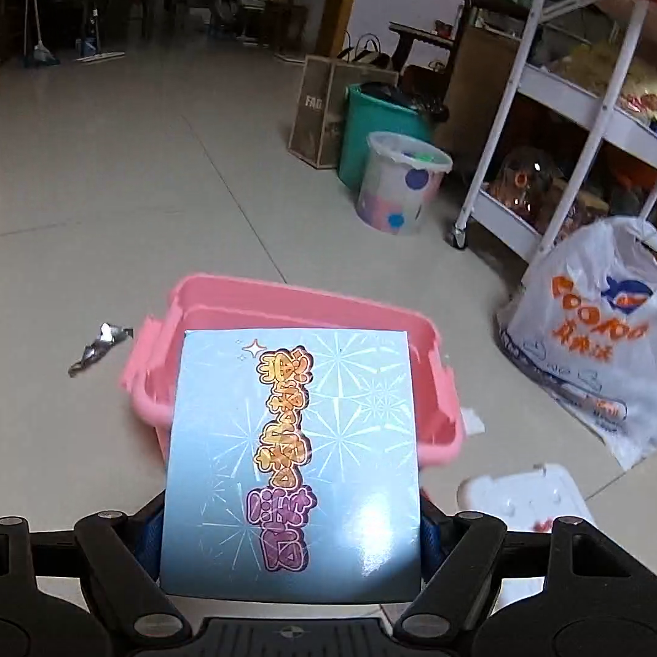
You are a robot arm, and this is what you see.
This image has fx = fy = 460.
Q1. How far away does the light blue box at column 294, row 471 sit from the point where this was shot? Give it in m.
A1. Depth: 0.120 m.

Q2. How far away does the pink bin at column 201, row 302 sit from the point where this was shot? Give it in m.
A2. Depth: 0.467 m.

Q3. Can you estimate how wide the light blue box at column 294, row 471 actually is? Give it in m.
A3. Approximately 0.068 m.

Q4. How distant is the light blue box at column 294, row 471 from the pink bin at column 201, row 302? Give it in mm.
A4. My estimate is 376 mm.

